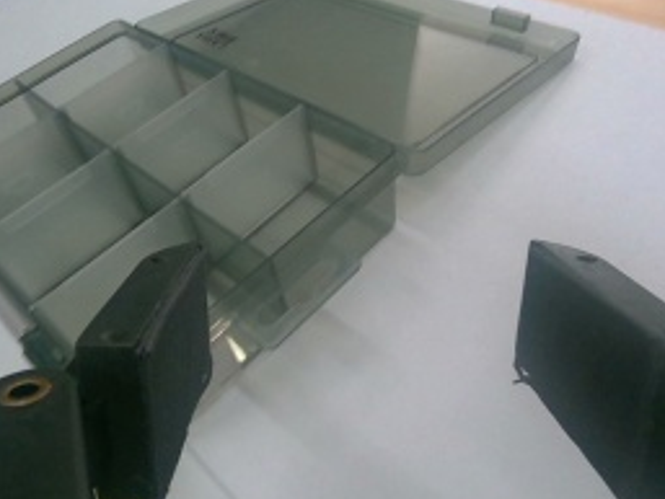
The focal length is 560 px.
The z-distance from the camera to pixel <329, 47> is 33cm.
Pixel <200, 125> lies at roughly 26cm from the camera.
Seen from the camera, pixel <179, 9> lies at a depth of 38cm.
In this image, the depth of pixel <423, 458> is roughly 17cm.
Taking depth into account, pixel <407, 94> and pixel <394, 290> are 12cm apart.
Measured in 3D, the distance from pixel <179, 9> to pixel <329, 47> is 13cm.
Measured from the camera, the closer of pixel <394, 290> and pixel <407, 94> is pixel <394, 290>.
